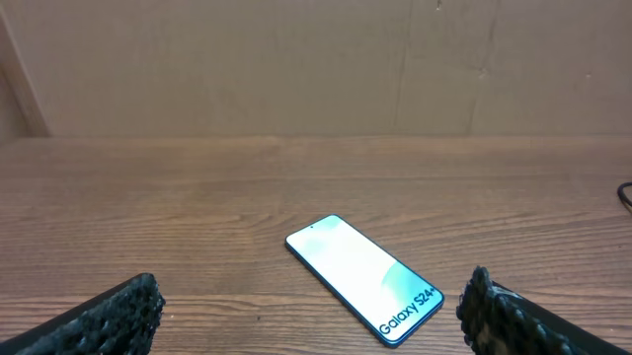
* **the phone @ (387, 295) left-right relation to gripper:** right
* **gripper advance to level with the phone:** 14.0 cm
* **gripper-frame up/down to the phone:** down by 14.8 cm
